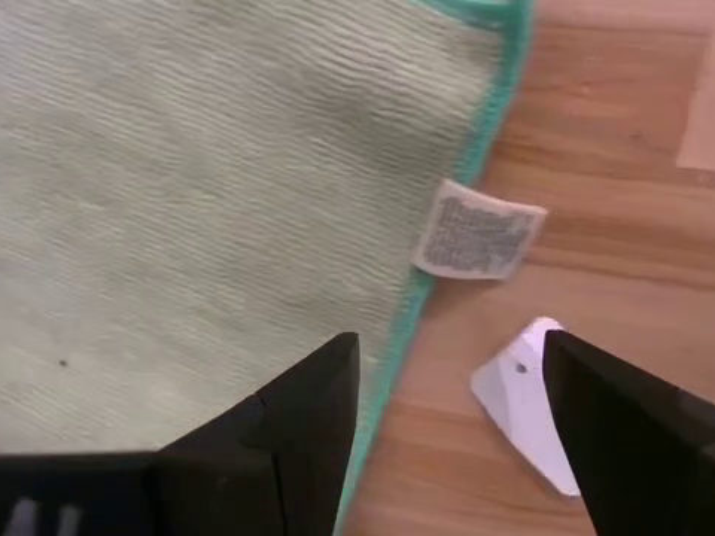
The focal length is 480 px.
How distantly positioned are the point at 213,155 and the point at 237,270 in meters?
0.036

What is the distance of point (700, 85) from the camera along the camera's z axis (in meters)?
0.112

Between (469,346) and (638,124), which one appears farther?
(469,346)

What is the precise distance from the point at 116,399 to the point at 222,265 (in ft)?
0.223

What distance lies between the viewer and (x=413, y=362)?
5.87 inches

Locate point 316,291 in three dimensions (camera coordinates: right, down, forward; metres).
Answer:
(-0.012, 0.007, 0.151)

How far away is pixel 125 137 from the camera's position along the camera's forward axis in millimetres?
157

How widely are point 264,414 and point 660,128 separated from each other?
118mm

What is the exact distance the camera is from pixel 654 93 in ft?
0.378

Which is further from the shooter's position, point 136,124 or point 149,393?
point 149,393

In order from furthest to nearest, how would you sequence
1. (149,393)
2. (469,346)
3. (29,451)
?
1. (29,451)
2. (149,393)
3. (469,346)

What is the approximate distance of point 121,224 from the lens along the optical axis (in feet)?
0.538

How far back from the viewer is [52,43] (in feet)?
0.511

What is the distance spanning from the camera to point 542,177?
0.418 ft

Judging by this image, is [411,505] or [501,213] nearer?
[501,213]

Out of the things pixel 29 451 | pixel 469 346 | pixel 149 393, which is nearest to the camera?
pixel 469 346

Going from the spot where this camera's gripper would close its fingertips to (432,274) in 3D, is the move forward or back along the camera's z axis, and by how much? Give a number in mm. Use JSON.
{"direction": "forward", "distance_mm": 34}

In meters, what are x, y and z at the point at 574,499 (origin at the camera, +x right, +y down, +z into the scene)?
(0.069, 0.074, 0.146)

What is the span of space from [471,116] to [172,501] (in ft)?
0.382

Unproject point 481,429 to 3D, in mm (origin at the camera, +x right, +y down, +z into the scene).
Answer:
(39, 51, 149)

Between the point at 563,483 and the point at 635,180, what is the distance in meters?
0.095

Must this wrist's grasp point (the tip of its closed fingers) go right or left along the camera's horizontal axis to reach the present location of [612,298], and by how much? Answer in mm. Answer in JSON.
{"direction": "right", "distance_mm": 50}

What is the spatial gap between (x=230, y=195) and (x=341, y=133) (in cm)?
4.0

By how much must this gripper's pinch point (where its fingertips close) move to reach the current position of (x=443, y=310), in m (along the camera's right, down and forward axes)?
(0.003, -0.006, 0.036)

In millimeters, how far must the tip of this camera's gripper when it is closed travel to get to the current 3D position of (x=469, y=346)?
38

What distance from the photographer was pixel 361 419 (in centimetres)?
15.7

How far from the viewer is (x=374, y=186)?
140mm
